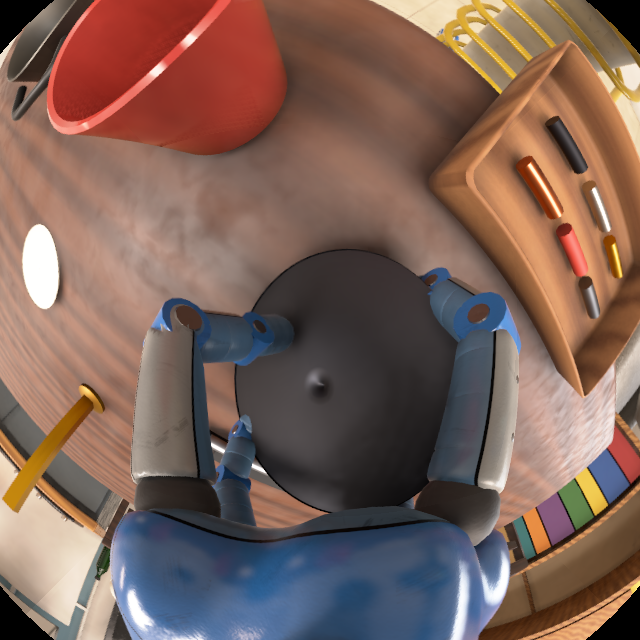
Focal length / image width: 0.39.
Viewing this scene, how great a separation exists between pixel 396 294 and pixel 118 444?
0.40 m

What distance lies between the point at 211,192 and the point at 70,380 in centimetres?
30.8

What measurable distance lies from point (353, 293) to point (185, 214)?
107 millimetres

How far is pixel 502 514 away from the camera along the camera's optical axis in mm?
336

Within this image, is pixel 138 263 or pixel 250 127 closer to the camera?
pixel 250 127

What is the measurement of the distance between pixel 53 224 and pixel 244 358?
0.23 meters

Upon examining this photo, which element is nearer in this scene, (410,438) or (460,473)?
(460,473)

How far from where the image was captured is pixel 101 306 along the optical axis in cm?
15.2

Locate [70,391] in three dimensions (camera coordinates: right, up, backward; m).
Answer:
(-0.339, -0.097, -0.210)

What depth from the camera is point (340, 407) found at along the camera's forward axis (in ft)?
0.34

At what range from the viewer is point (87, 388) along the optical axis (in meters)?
0.19

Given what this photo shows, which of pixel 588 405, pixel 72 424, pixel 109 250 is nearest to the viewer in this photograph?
pixel 109 250

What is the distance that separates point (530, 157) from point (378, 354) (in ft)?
0.47

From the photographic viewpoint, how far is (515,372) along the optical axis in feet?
0.15

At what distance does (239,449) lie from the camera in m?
0.12

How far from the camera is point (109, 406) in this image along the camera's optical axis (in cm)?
20.7

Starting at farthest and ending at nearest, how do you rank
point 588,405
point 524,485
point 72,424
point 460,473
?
point 524,485 → point 588,405 → point 72,424 → point 460,473

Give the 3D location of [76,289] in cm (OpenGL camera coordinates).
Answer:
(-21.5, 2.7, -14.6)

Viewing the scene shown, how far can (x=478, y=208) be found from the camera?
0.268 ft

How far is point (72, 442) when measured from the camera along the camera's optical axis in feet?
0.96

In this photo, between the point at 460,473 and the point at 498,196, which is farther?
the point at 498,196

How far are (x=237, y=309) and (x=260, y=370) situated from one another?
0.134ft

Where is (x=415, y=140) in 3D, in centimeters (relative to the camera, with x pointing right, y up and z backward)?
(5.0, 9.5, -10.2)
